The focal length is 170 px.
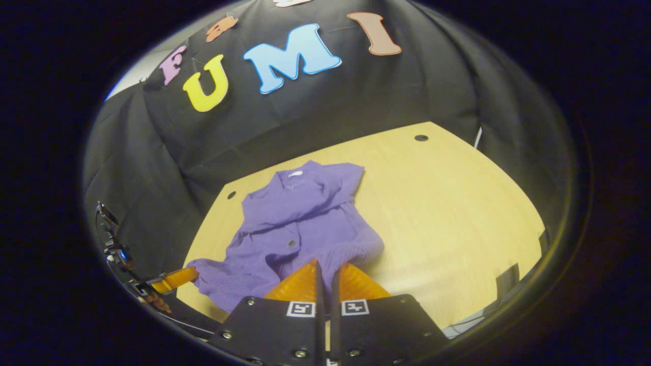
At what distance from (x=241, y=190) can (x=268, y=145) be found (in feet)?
0.87

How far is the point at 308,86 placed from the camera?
49.5 cm

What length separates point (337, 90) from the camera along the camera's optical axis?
1.655 feet

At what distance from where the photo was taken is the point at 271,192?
0.52 metres

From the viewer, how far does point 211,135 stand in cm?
63.1

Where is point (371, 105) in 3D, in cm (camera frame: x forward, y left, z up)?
(54.6, -17.6, 36.3)

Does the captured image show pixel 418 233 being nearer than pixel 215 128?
Yes

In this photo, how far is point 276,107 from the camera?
558mm

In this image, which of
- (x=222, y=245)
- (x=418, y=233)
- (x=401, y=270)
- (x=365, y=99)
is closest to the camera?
(x=401, y=270)

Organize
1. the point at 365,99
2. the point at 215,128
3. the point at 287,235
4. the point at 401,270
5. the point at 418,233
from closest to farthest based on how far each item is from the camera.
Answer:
the point at 401,270 < the point at 418,233 < the point at 287,235 < the point at 365,99 < the point at 215,128

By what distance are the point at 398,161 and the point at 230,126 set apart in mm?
715

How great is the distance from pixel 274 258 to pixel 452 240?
1.127 ft

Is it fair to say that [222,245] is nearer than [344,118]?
Yes

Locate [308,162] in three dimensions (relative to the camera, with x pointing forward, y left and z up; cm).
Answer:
(58.5, 6.4, 10.4)

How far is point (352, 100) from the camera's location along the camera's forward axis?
535 millimetres

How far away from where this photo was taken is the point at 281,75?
1.511 ft

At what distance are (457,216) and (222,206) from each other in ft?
2.70

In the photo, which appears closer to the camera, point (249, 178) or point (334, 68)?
point (334, 68)

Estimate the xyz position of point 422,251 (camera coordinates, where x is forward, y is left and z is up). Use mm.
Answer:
(230, -168, -127)

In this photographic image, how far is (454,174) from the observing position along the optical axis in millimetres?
328

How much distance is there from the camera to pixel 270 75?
0.46 meters

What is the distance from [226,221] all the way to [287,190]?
283 mm

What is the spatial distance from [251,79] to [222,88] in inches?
6.27
